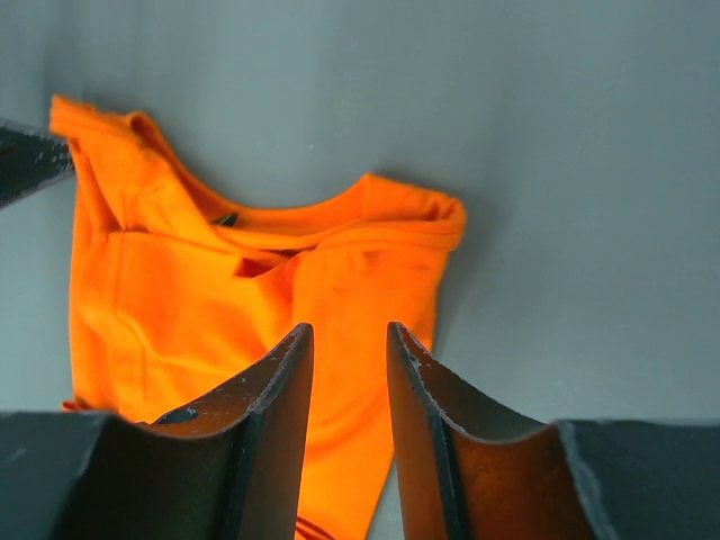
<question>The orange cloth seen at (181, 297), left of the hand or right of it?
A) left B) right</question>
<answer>A</answer>
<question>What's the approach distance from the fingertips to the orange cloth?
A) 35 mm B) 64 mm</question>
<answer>B</answer>
